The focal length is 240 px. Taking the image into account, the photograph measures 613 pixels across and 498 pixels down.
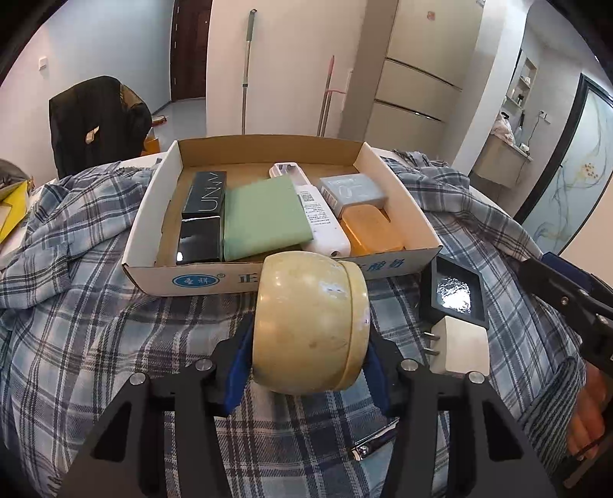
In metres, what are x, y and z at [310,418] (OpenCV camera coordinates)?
(0.003, 0.095, 0.117)

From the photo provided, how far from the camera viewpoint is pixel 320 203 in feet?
0.706

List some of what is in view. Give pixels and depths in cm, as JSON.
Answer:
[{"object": "nail clipper", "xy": [374, 441], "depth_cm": 10.5}, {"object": "orange case", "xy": [372, 226], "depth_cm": 20.6}, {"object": "round cream-yellow jar", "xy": [310, 325], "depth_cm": 8.4}, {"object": "grey packet", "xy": [353, 191], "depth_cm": 23.2}, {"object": "white remote", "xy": [322, 218], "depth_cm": 20.3}, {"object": "black carton", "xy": [205, 195], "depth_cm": 19.6}]

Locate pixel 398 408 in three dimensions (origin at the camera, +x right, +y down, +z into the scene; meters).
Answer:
(0.030, 0.048, 0.061)

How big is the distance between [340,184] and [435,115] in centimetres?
128.5

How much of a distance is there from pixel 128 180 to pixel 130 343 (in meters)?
0.191

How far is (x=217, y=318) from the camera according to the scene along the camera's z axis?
14.7 cm

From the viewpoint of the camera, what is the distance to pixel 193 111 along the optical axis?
99.83 inches

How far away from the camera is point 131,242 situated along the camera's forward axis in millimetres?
125

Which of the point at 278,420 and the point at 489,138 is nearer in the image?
the point at 278,420

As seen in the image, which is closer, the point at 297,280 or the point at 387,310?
the point at 297,280

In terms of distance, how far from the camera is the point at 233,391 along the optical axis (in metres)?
0.071

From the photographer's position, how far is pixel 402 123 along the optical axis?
106.1cm

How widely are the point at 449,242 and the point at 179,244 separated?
280 millimetres

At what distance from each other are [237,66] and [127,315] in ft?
5.118

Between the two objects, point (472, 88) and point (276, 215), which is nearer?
point (276, 215)

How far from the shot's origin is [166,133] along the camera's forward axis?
78.91 inches

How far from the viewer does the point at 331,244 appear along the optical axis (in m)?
0.186
